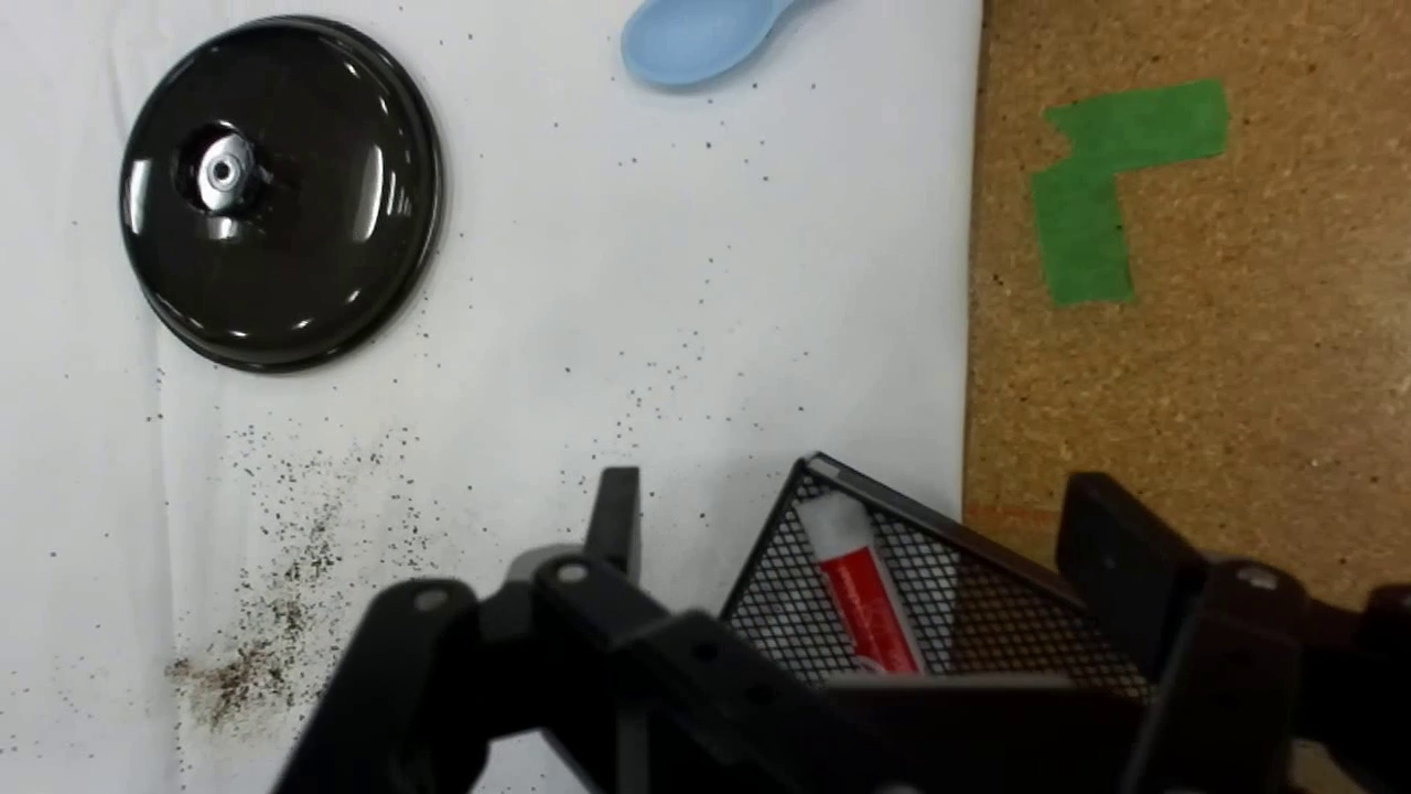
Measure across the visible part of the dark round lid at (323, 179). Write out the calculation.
Real size ≈ 11.8 cm
Edges: (125, 248), (438, 140)
Size in pixels = sqrt((438 - 125)^2 + (248 - 140)^2) = 331 px
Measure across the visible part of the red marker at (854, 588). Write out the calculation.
Real size ≈ 1.6 cm
Edges: (832, 597), (888, 575)
Size in pixels = sqrt((888 - 832)^2 + (597 - 575)^2) = 60 px
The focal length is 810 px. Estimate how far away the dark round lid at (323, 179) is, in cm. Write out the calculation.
Depth = focal length * real size / size in pixels = 810 * 11.8 / 331 = 28.9 cm
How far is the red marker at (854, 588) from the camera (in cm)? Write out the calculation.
Depth = focal length * real size / size in pixels = 810 * 1.6 / 60 = 21.6 cm
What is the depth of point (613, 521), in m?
0.134
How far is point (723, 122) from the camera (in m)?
0.251
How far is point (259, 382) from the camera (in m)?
0.281
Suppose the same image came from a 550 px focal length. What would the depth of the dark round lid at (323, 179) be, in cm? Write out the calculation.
Depth = focal length * real size / size in pixels = 550 * 11.8 / 331 = 19.6 cm
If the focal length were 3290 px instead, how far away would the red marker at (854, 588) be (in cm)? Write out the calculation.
Depth = focal length * real size / size in pixels = 3290 * 1.6 / 60 = 87.7 cm
